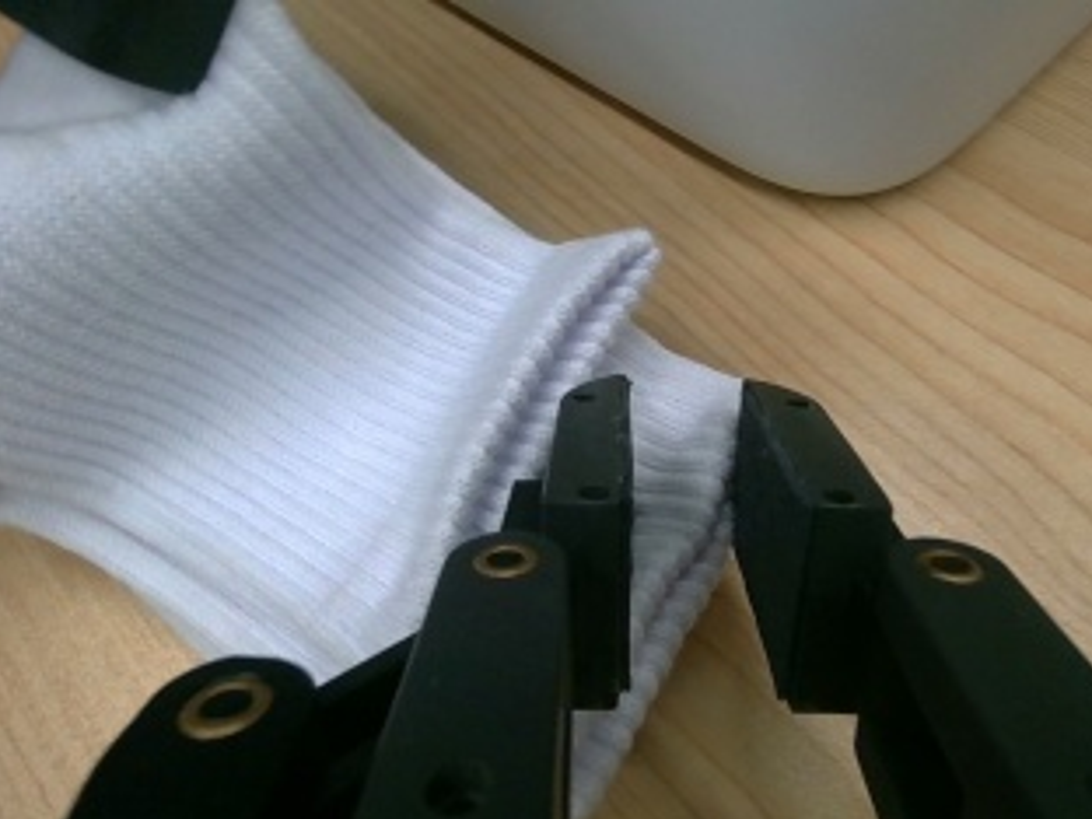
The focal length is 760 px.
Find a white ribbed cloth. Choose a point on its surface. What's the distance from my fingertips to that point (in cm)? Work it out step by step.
Where the fingertips would meet: pixel (681, 463), depth: about 11.2 cm
White ribbed cloth: pixel (239, 348), depth: about 11.1 cm
Forward = object depth - fingertip depth = 11.1 - 11.2 = -0.1 cm
Right of the fingertips: about -6.5 cm
Down from the fingertips: about -1.7 cm
Straight-line distance = sqrt(forward^2 + right^2 + down^2) = sqrt((-0.1)^2 + (-6.5)^2 + (-1.7)^2) = 6.7 cm
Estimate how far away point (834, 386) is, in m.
0.14
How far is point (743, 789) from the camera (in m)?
0.11
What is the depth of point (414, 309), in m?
0.12
